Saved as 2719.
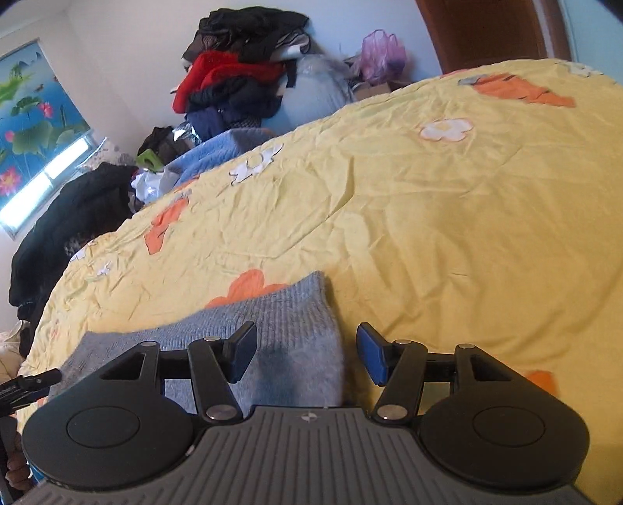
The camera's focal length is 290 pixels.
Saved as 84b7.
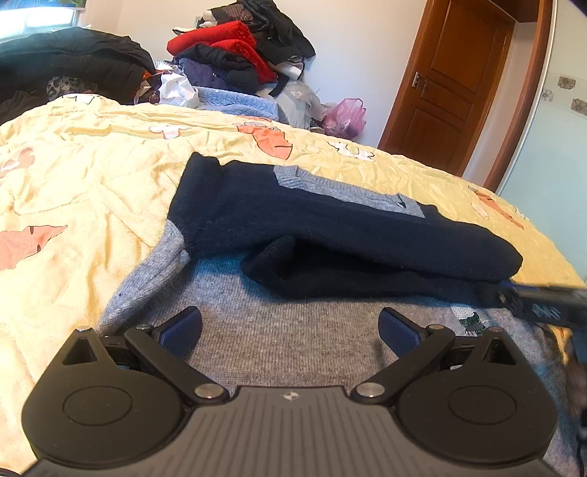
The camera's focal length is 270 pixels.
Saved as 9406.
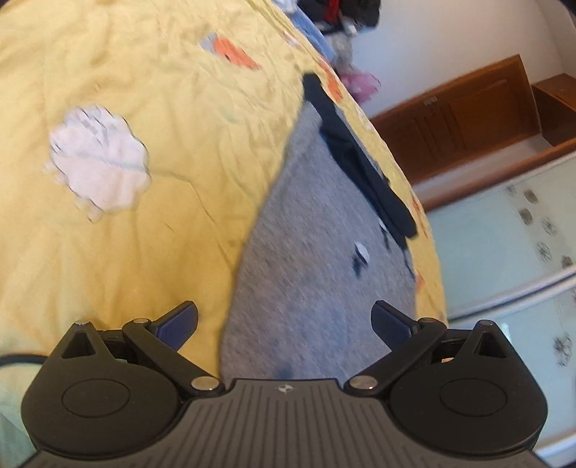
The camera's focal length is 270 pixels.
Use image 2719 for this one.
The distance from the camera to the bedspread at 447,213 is 18.8 cm.
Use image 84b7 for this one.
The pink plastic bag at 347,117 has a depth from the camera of 178.2 cm.
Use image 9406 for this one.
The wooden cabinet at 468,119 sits 197.5 cm from the camera.
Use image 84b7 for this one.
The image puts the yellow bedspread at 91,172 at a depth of 22.5 cm.
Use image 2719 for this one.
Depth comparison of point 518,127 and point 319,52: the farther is point 319,52.
